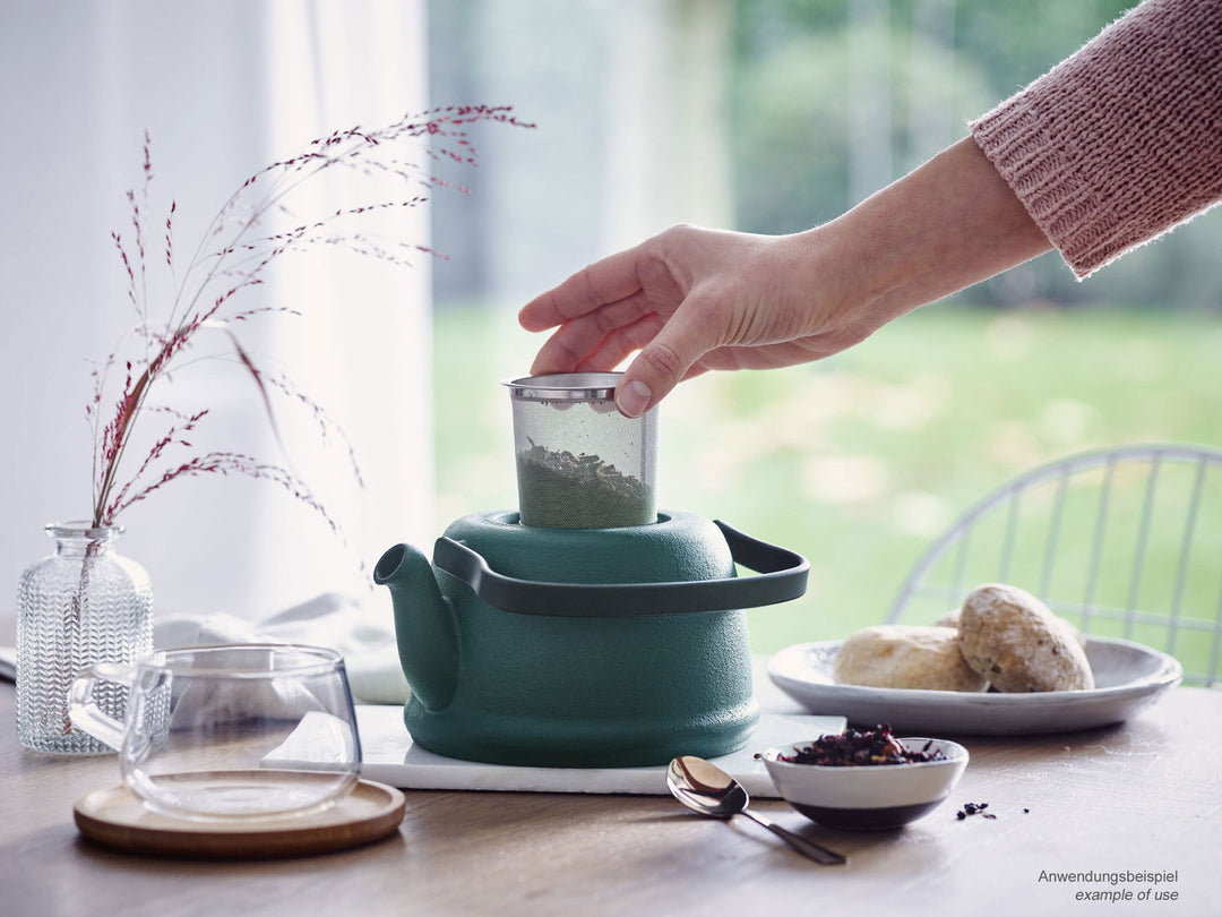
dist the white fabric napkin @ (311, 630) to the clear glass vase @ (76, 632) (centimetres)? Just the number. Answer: 23.2
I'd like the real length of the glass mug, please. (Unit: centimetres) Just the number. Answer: 12.6
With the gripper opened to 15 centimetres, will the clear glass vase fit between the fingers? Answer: Yes.
